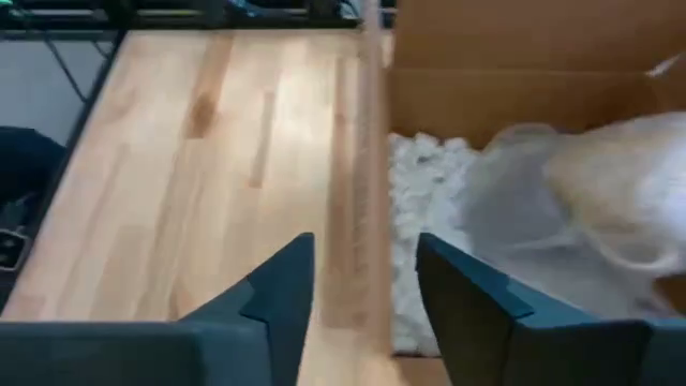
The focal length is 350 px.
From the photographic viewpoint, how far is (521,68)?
0.329 m

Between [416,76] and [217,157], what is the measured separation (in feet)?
0.890

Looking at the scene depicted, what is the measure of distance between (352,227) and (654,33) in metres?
0.328

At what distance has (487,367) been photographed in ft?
0.218

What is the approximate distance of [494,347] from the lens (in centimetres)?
6.4

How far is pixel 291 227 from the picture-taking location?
40.9 centimetres

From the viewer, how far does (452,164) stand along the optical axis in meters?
0.403

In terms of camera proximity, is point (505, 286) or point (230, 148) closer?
point (505, 286)

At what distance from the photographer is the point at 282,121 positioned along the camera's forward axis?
46.8 cm

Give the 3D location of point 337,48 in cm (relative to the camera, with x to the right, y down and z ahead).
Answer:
(-0.9, -22.0, 52.4)

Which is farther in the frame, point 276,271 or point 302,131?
point 302,131

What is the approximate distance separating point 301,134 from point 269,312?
1.352 ft

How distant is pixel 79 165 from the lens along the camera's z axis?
46.3cm

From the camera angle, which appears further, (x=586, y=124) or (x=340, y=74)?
(x=340, y=74)

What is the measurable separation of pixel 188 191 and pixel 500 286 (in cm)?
43.2

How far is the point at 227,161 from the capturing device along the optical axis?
1.477 feet

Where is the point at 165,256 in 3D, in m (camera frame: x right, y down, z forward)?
(-0.207, 0.073, 0.404)

